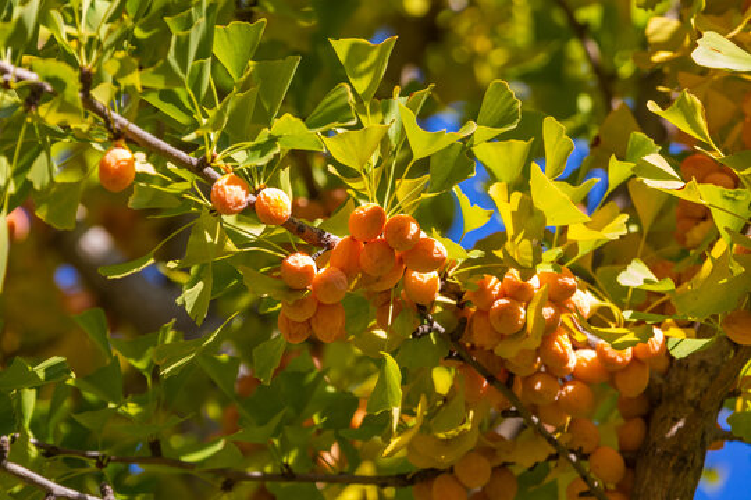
the single round orange fruit at 117,168 grip opening: 0.02 m
the orange ginkgo fruit cluster at 366,271 physical width: 0.10 m
Euclidean the thin twig at 232,472–the single round orange fruit at 117,168: 0.29 m
